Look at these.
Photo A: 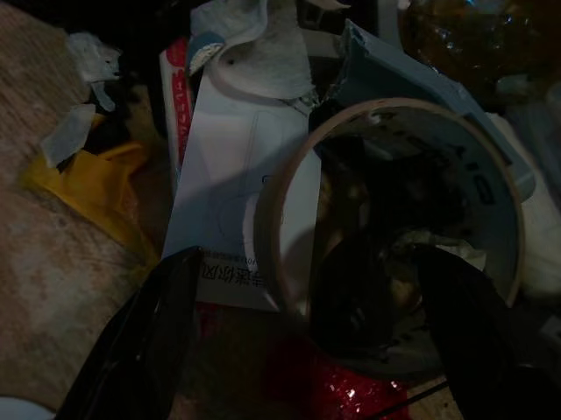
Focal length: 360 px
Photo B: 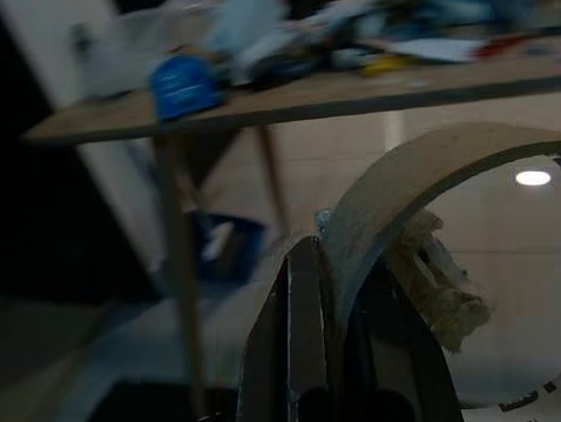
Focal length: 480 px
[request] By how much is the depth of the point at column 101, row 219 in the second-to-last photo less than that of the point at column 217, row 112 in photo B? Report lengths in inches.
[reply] 16.5 inches
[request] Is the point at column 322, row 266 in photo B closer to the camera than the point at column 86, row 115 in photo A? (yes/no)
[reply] Yes
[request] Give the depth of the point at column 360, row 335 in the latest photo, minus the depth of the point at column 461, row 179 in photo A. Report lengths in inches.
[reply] -1.7 inches
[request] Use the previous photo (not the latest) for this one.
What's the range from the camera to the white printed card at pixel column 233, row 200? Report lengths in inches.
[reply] About 4.4 inches
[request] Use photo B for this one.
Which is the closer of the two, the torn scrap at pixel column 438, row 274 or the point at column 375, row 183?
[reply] The point at column 375, row 183
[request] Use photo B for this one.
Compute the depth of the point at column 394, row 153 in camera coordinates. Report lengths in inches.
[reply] About 3.9 inches
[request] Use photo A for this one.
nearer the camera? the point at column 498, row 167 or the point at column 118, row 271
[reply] The point at column 498, row 167
